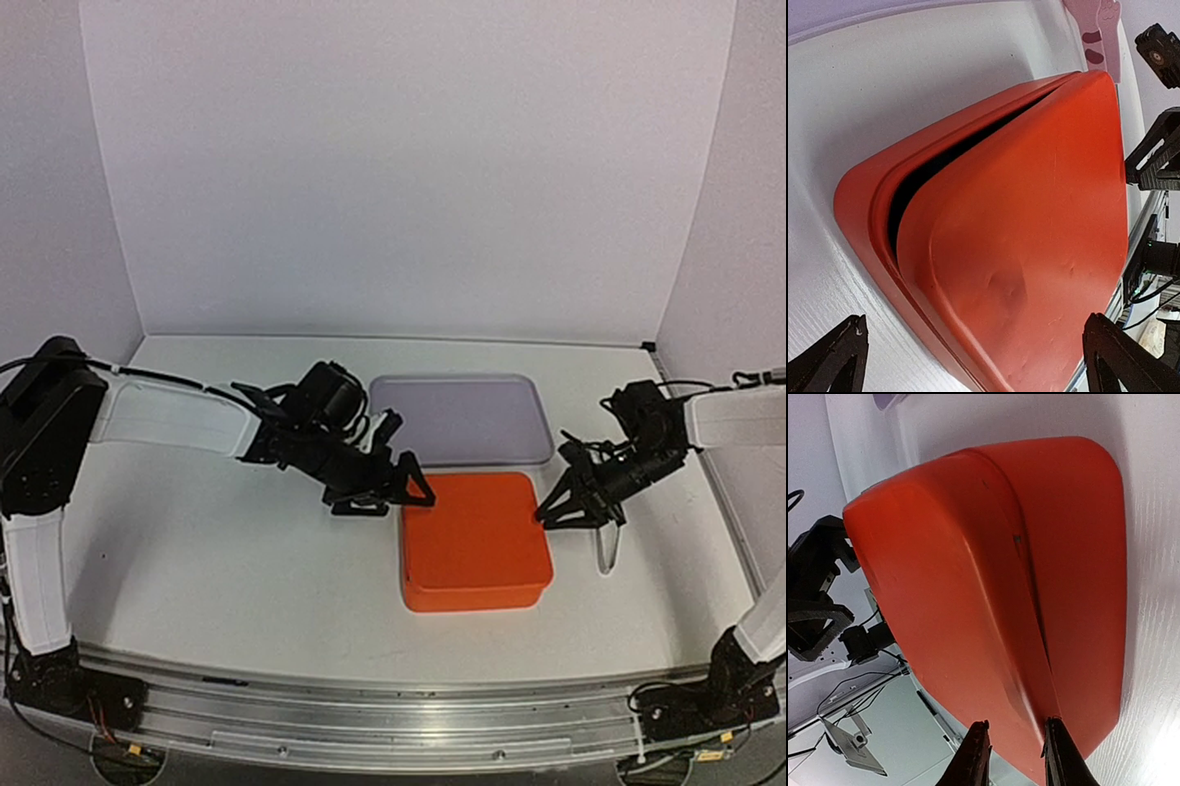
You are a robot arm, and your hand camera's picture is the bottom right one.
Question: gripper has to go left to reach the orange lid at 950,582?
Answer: yes

